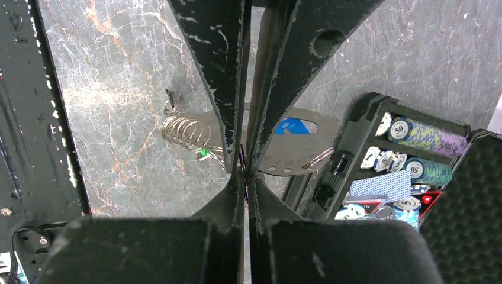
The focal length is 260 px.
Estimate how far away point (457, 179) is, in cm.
43.7
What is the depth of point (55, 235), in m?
0.330
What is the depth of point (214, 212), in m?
0.082
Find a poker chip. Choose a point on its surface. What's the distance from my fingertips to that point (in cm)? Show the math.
Where the fingertips would meet: pixel (247, 171), depth ≈ 15.0 cm
Poker chip: pixel (382, 158), depth ≈ 38.3 cm
Ahead = object depth - fingertip depth = 38.3 - 15.0 = 23.3 cm
Right of the fingertips ≈ 20.1 cm
Down from the fingertips ≈ 0.6 cm
Total distance = sqrt(ahead^2 + right^2 + down^2) = sqrt(23.3^2 + 20.1^2 + 0.6^2) = 30.8 cm
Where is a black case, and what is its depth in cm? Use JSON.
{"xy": [460, 221], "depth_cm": 44.6}
